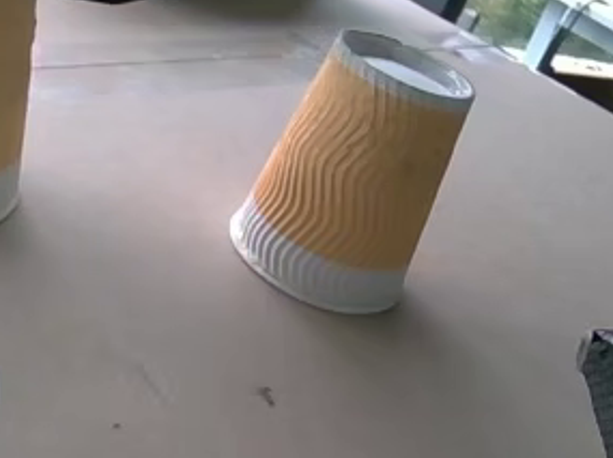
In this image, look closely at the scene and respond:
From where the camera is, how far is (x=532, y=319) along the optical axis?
0.37 m

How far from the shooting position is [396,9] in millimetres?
779

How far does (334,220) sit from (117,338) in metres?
0.09

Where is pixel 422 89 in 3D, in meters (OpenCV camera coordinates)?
(0.037, -0.044, 0.287)

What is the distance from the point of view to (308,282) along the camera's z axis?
313 millimetres

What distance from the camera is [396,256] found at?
32.0cm

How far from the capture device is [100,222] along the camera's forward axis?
306 millimetres

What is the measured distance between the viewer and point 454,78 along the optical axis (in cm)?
31.2

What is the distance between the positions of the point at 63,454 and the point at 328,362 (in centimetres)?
10.9

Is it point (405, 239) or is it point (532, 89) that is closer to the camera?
point (405, 239)

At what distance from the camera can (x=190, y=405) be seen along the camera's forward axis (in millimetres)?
239

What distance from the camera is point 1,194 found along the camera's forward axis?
0.907 ft

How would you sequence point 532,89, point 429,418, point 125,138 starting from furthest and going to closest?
point 532,89
point 125,138
point 429,418

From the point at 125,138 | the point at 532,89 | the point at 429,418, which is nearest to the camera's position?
the point at 429,418

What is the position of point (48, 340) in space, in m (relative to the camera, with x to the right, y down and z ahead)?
(-0.074, 0.032, 0.238)

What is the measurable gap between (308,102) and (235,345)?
3.60 inches

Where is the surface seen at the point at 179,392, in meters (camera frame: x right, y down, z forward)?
(-0.037, 0.048, 0.242)

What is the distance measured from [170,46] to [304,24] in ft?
0.52

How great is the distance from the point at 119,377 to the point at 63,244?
0.224 feet

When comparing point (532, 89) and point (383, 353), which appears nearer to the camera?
point (383, 353)

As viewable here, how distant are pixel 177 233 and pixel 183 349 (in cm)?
7.1

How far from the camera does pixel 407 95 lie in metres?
0.29
